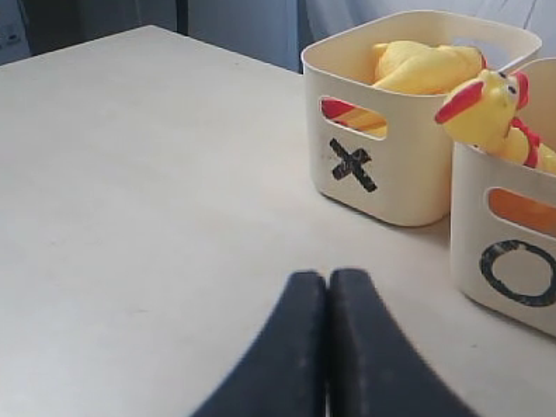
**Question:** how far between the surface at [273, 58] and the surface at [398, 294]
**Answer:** Approximately 98.2 cm.

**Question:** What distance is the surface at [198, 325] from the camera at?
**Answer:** Approximately 56.4 cm.

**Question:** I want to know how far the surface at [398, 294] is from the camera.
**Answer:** Approximately 58.8 cm.

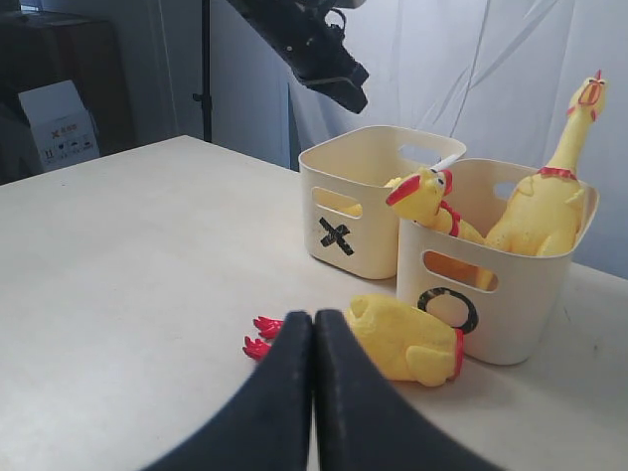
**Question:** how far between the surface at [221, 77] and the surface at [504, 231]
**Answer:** Approximately 117.0 cm.

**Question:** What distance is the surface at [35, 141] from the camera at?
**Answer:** Approximately 162.4 cm.

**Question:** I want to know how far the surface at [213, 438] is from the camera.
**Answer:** Approximately 6.8 cm.

